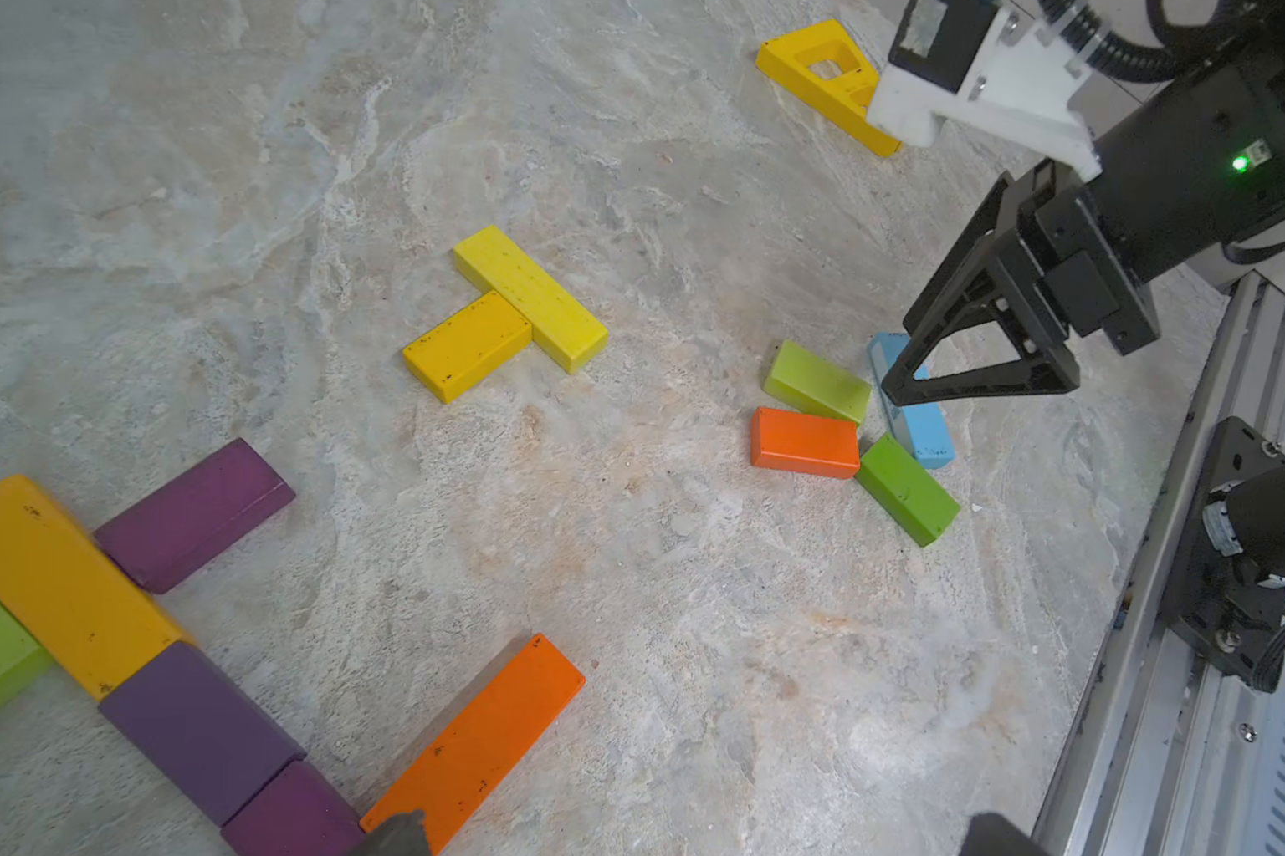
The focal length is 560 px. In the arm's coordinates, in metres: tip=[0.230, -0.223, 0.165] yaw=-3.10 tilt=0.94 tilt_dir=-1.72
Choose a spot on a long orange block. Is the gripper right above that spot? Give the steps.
Long orange block: pixel (478, 744)
Spot straight below the gripper: (606, 815)
Gap right in the image ≈ -0.052 m
Gap up in the image ≈ 0.023 m
Image right, in the arm's axes = (cos(yaw), sin(yaw)) = (cos(-3.10), sin(-3.10)) = (-0.999, -0.042)
Image up, in the arm's axes = (-sin(yaw), cos(yaw)) = (0.042, -0.999)
Move = gap right × image right + gap up × image up = -0.052 × (-0.999, -0.042) + 0.023 × (0.042, -0.999) = (0.053, -0.021) m
Goal = tip + move = (0.230, -0.223) + (0.053, -0.021) = (0.283, -0.244) m
Distance to move = √(0.053² + (-0.021)²) = 0.057 m
Lined up (within 0.02 m)? 0.057 ≥ 0.02, so no
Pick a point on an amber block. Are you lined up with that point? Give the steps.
Amber block: pixel (57, 581)
Spot straight below the gripper: (606, 815)
Gap right in the image ≈ -0.202 m
Gap up in the image ≈ 0.071 m
Image right, in the arm's axes = (cos(yaw), sin(yaw)) = (cos(-3.10), sin(-3.10)) = (-0.999, -0.042)
Image up, in the arm's axes = (-sin(yaw), cos(yaw)) = (0.042, -0.999)
Move = gap right × image right + gap up × image up = -0.202 × (-0.999, -0.042) + 0.071 × (0.042, -0.999) = (0.205, -0.062) m
Goal = tip + move = (0.230, -0.223) + (0.205, -0.062) = (0.435, -0.285) m
Distance to move = √(0.205² + (-0.062)²) = 0.214 m
Lined up (within 0.02 m)? 0.214 ≥ 0.02, so no
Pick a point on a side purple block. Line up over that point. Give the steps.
Side purple block: pixel (195, 512)
Spot straight below the gripper: (606, 815)
Gap right in the image ≈ -0.169 m
Gap up in the image ≈ 0.101 m
Image right, in the arm's axes = (cos(yaw), sin(yaw)) = (cos(-3.10), sin(-3.10)) = (-0.999, -0.042)
Image up, in the arm's axes = (-sin(yaw), cos(yaw)) = (0.042, -0.999)
Move = gap right × image right + gap up × image up = -0.169 × (-0.999, -0.042) + 0.101 × (0.042, -0.999) = (0.173, -0.094) m
Goal = tip + move = (0.230, -0.223) + (0.173, -0.094) = (0.403, -0.317) m
Distance to move = √(0.173² + (-0.094)²) = 0.197 m
Lined up to begin with (within 0.02 m)? 0.197 ≥ 0.02, so no
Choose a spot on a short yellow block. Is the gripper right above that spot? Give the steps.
Short yellow block: pixel (465, 343)
Spot straight below the gripper: (606, 815)
Gap right in the image ≈ -0.085 m
Gap up in the image ≈ 0.196 m
Image right, in the arm's axes = (cos(yaw), sin(yaw)) = (cos(-3.10), sin(-3.10)) = (-0.999, -0.042)
Image up, in the arm's axes = (-sin(yaw), cos(yaw)) = (0.042, -0.999)
Move = gap right × image right + gap up × image up = -0.085 × (-0.999, -0.042) + 0.196 × (0.042, -0.999) = (0.093, -0.192) m
Goal = tip + move = (0.230, -0.223) + (0.093, -0.192) = (0.323, -0.415) m
Distance to move = √(0.093² + (-0.192)²) = 0.213 m
Lined up (within 0.02 m)? 0.213 ≥ 0.02, so no
